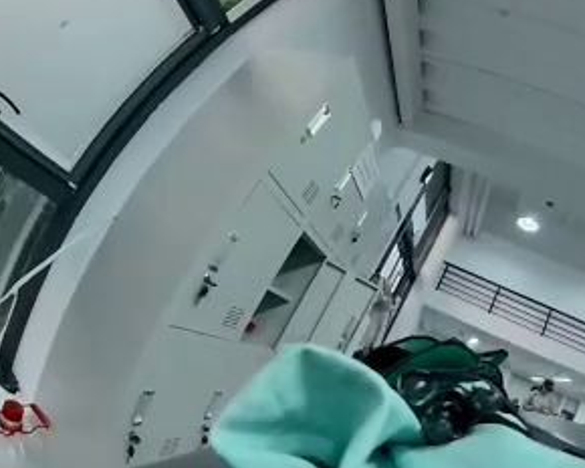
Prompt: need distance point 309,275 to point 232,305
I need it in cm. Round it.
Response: roughly 44 cm

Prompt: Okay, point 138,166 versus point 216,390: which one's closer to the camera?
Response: point 216,390

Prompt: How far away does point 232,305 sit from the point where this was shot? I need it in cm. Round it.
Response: roughly 91 cm

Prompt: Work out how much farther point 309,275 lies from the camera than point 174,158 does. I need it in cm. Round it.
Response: roughly 30 cm

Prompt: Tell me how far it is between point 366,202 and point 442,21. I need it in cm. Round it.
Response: roughly 128 cm

